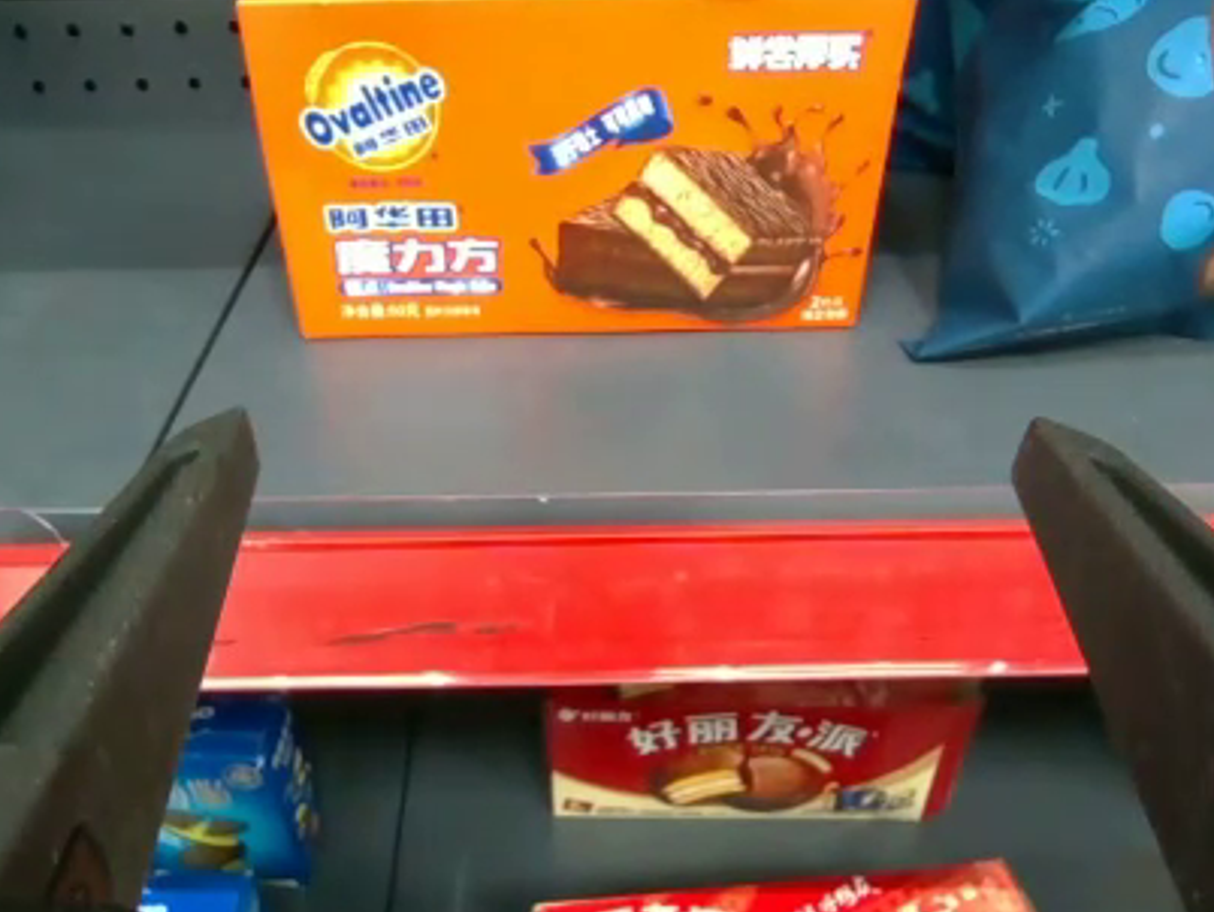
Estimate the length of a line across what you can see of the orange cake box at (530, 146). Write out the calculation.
Actual size ≈ 17.5 cm
Edges: (263, 151), (885, 141)
Apparent size = sqrt((885 - 263)^2 + (151 - 141)^2) = 622 px
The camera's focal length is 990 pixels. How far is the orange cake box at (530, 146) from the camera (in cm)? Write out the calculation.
Depth = focal length * actual size / apparent size = 990 * 17.5 / 622 = 27.9 cm
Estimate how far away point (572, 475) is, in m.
0.255
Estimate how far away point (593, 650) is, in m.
0.252
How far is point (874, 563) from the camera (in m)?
0.246
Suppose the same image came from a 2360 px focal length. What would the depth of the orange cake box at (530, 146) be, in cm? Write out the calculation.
Depth = focal length * actual size / apparent size = 2360 * 17.5 / 622 = 66.4 cm
